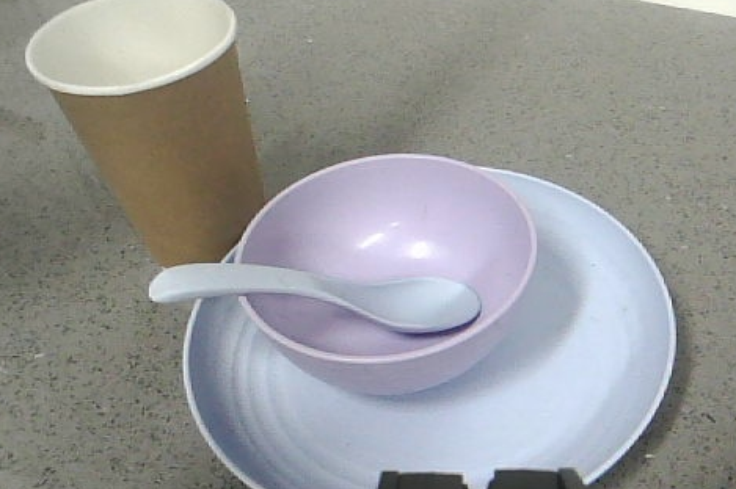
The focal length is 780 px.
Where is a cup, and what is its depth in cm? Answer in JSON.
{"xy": [140, 65], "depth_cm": 38.4}
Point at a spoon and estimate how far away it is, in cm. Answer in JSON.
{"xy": [426, 303], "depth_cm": 38.5}
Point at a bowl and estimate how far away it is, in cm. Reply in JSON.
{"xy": [405, 213], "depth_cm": 40.1}
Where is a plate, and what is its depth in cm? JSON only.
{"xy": [565, 394], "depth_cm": 35.5}
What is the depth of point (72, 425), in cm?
35.8
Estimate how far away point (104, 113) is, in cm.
32.5
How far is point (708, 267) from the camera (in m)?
0.416
